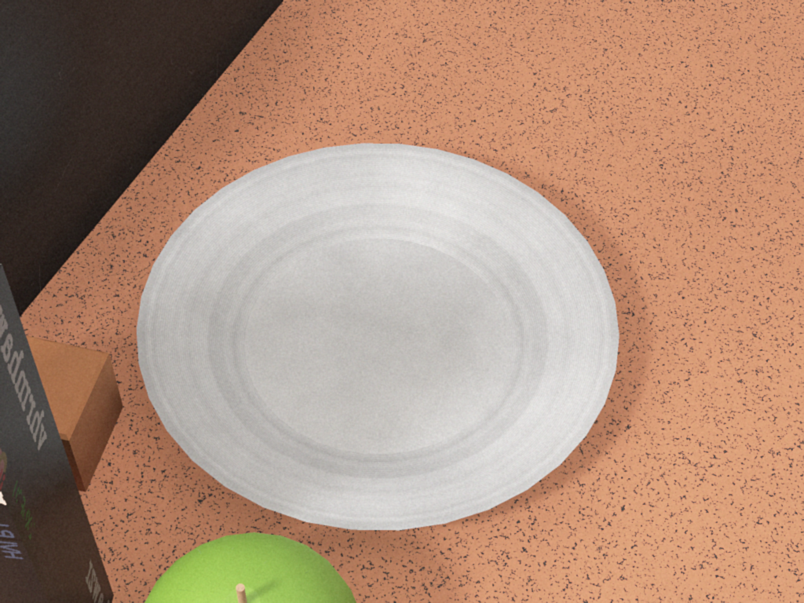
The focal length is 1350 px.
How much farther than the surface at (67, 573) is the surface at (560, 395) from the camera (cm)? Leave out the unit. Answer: 10.0
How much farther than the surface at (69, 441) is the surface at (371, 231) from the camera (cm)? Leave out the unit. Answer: 10.1
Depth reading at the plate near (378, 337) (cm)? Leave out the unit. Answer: 53.2
